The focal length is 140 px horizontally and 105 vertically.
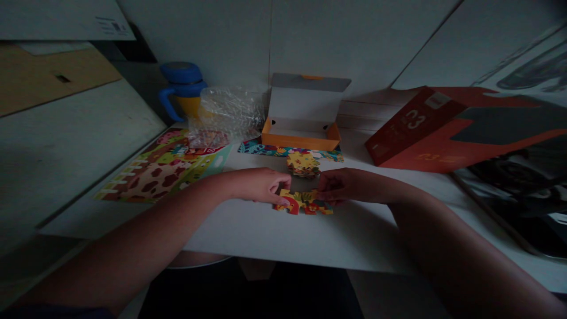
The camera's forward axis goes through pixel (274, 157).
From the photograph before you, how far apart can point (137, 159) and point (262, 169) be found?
355mm

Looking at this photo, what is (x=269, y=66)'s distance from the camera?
0.38 meters

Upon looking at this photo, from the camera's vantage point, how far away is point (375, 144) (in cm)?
40.1

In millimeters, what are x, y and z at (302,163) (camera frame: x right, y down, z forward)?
(64, 17, 311)

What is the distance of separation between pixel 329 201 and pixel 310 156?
0.14 meters

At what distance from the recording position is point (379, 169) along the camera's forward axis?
36.6 centimetres

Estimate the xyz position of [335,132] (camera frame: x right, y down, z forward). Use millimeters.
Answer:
(203, -113, 457)

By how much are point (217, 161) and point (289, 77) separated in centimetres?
37.3

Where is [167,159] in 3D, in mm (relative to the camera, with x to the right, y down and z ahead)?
(-284, 7, 364)

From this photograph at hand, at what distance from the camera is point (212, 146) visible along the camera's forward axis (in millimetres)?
407

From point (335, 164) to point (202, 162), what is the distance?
1.188ft

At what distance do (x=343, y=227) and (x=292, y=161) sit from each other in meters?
0.20

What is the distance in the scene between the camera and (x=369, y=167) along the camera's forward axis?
0.37m

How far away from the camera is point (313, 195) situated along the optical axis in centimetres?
29.1

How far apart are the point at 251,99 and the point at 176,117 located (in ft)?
0.77

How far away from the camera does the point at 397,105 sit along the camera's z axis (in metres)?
0.41

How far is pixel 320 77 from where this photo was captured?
0.39m

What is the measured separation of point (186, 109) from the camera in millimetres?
406
